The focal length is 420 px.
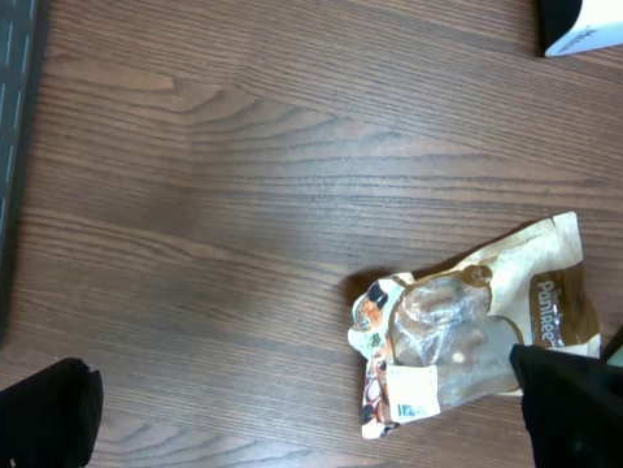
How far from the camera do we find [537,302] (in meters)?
0.355

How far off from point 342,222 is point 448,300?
0.343 feet

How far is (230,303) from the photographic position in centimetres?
34.8

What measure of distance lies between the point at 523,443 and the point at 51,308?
431 millimetres

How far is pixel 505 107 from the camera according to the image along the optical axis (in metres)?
0.357

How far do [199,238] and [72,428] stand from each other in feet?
0.860

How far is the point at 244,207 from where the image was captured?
34.2 centimetres

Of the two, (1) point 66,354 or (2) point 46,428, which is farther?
(1) point 66,354

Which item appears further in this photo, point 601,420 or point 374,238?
point 374,238

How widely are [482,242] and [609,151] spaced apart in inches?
5.37

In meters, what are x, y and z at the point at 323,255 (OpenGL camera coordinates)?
(0.010, -0.018, -0.353)

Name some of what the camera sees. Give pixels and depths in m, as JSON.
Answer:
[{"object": "white label", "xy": [408, 389], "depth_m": 0.334}]

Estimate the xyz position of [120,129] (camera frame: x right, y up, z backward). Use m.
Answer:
(-0.151, 0.082, -0.325)

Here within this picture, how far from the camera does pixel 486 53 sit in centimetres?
35.1

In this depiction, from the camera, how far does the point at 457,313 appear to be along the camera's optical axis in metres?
0.334

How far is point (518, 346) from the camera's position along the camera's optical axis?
327mm

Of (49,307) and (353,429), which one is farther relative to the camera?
(353,429)

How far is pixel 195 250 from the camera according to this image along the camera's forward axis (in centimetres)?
34.1
